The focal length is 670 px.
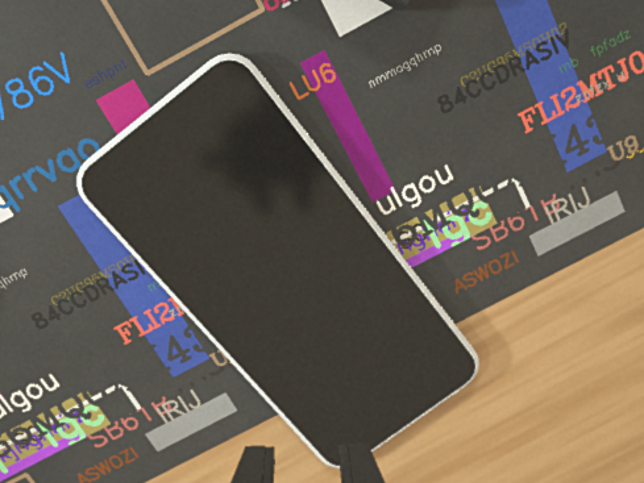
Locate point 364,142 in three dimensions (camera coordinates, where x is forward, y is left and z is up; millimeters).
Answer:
(240, -15, 36)

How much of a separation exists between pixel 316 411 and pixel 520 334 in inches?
3.43

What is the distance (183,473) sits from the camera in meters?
0.274

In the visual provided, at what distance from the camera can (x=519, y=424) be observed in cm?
27.9

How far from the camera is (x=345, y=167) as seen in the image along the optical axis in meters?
0.242

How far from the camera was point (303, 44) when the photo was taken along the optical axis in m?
0.229

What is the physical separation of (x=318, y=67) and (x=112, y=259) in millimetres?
102

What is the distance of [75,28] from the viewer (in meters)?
0.222

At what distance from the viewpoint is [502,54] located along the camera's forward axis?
23.5 cm

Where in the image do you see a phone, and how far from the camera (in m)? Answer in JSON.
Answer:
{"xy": [277, 259], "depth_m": 0.242}

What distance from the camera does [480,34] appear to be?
0.232 m

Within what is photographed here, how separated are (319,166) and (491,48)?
0.074 meters

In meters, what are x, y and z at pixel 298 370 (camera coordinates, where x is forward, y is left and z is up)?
(0.255, 0.009, -0.049)

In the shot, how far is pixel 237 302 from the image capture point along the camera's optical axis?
9.66 inches

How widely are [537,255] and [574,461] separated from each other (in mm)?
97

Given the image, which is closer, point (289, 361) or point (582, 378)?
point (289, 361)
